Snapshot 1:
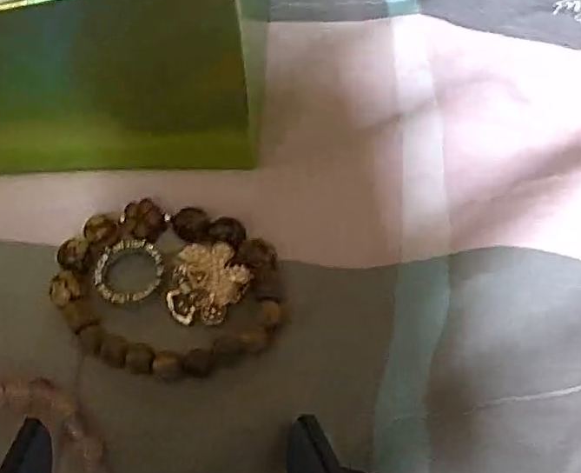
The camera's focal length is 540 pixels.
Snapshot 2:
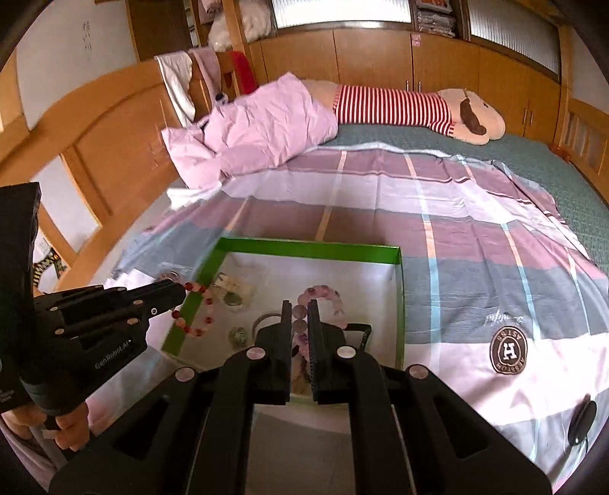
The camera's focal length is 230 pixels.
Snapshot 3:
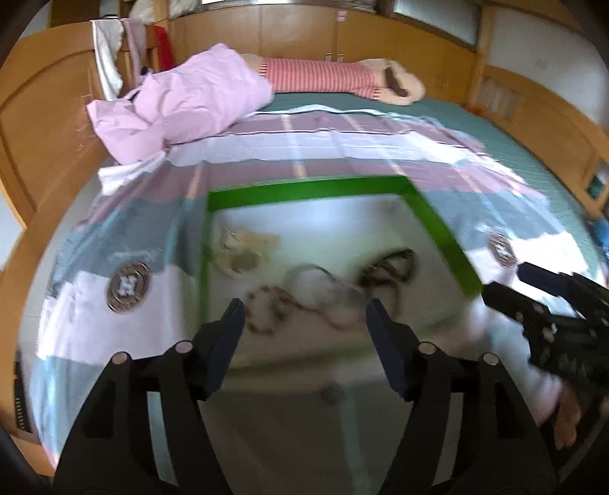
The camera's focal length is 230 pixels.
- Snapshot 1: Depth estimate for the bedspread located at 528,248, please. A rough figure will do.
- It's about 16 centimeters away.
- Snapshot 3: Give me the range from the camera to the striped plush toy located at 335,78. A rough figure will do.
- 83 centimeters from the camera.
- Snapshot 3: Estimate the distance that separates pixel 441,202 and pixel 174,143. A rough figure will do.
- That's roughly 58 centimeters.
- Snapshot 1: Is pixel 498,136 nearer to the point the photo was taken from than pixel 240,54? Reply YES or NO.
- NO
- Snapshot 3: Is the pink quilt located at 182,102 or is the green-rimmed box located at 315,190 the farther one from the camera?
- the pink quilt
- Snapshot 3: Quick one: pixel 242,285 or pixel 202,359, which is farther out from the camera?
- Pixel 242,285, by depth.
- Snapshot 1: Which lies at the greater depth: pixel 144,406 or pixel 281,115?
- pixel 281,115
